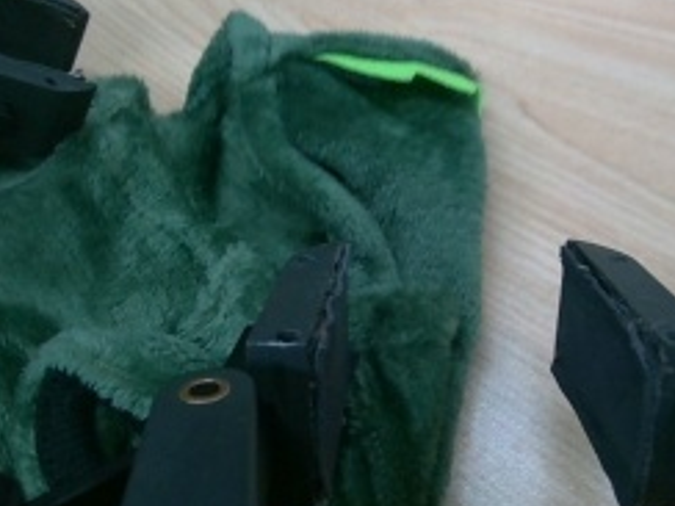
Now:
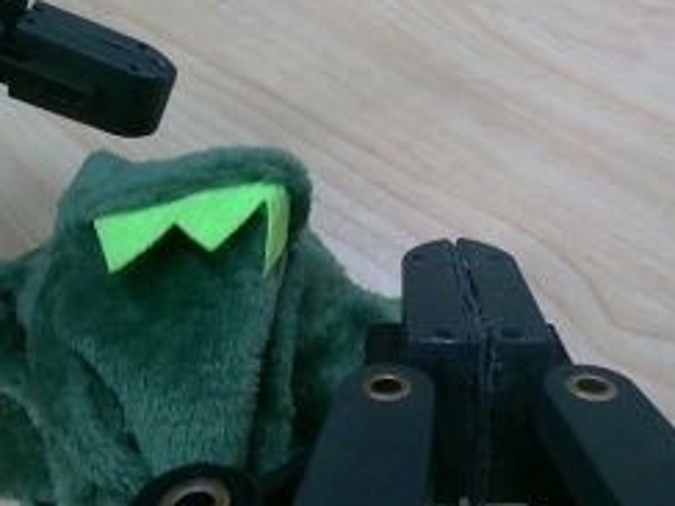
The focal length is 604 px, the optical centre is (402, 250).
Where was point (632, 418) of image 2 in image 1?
on the gripper
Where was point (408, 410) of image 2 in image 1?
on the gripper
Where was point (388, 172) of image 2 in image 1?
hidden
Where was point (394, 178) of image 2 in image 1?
hidden
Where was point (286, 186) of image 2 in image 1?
moved
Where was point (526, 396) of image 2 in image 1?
on the gripper
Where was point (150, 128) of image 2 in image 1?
moved
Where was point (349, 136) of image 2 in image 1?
hidden
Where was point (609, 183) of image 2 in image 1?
hidden
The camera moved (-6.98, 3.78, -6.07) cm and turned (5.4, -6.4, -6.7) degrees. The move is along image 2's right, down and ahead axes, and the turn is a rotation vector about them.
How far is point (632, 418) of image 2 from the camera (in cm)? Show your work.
In image 1: it moves with the camera, so can't triangulate
Estimated depth ≈ 6.4 cm
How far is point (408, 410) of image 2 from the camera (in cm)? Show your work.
In image 1: it moves with the camera, so can't triangulate
Estimated depth ≈ 6.6 cm
